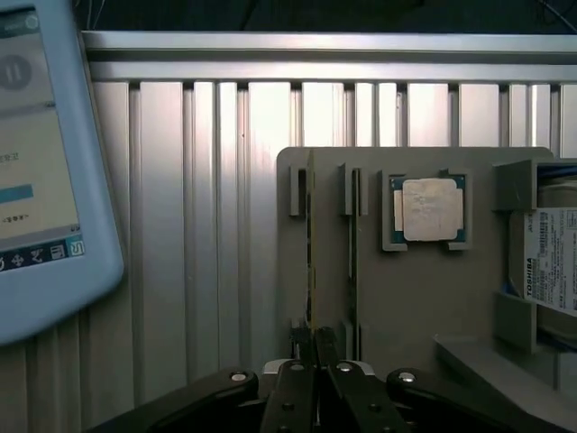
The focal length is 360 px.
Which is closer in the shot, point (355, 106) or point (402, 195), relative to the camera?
point (402, 195)

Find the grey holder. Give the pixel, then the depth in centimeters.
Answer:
(406, 306), 26.1 centimeters

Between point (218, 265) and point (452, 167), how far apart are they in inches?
7.38

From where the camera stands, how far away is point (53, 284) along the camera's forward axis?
0.738 ft

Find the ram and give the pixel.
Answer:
(309, 252)

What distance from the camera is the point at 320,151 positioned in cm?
25.9

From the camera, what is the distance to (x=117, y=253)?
0.757ft

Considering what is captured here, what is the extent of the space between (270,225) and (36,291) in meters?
0.158

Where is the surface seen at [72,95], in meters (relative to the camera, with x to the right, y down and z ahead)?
(-0.139, -0.081, 0.227)

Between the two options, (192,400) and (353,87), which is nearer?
(192,400)

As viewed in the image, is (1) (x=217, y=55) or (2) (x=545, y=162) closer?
(2) (x=545, y=162)

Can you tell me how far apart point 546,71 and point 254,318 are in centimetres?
29.3

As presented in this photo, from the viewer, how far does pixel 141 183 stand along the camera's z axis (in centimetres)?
26.1

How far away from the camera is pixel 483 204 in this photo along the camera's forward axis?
0.262 meters

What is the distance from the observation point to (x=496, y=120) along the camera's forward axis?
0.269m

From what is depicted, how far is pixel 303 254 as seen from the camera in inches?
10.25

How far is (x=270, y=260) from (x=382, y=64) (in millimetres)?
170

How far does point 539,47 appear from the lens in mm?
270

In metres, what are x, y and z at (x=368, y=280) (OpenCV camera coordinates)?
(0.059, 0.044, 0.260)
